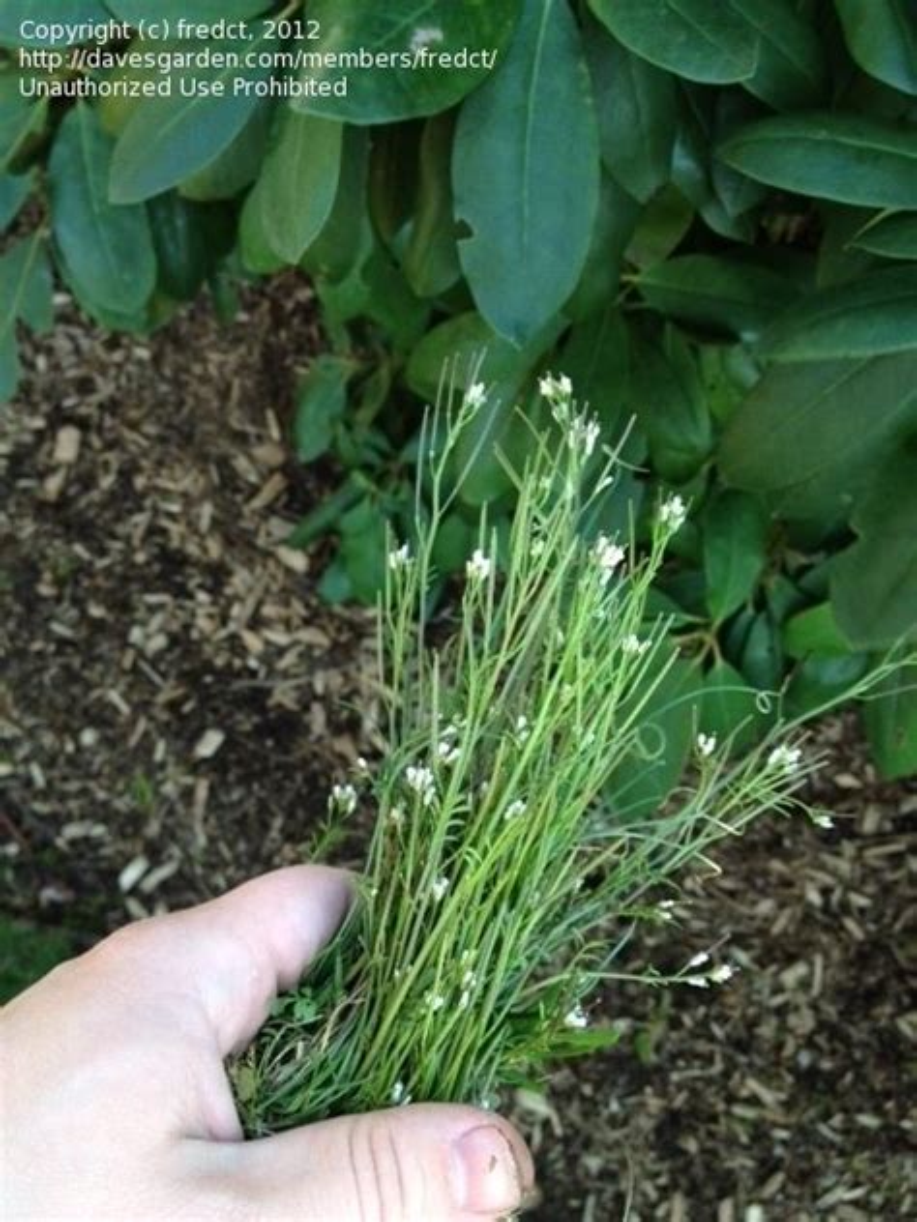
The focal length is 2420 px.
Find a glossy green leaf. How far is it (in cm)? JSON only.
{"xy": [97, 223], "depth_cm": 104.4}
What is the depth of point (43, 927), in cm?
134.8
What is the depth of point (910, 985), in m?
1.265
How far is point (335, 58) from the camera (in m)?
0.758
